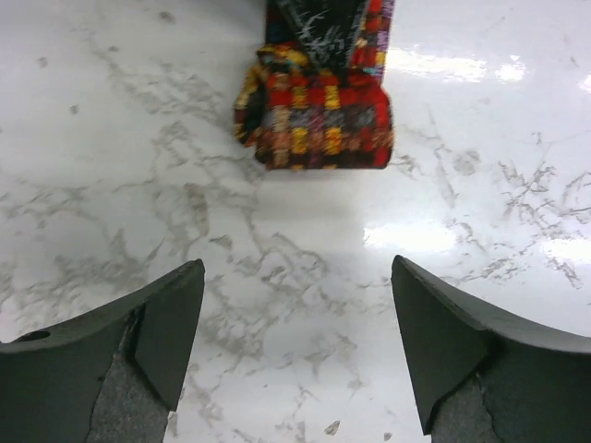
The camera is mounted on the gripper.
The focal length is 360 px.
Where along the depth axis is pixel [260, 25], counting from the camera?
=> Pixel [260, 25] appears at a camera distance of 161 millimetres.
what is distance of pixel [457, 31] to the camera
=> Pixel [457, 31] appears at a camera distance of 166 millimetres.
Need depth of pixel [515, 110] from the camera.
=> Measured from the camera, pixel [515, 110] is 175 millimetres away.
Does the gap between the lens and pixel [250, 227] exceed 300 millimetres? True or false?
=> false
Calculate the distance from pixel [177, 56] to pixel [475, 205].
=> The distance of pixel [177, 56] from pixel [475, 205] is about 161 millimetres.
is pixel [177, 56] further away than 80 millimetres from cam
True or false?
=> true
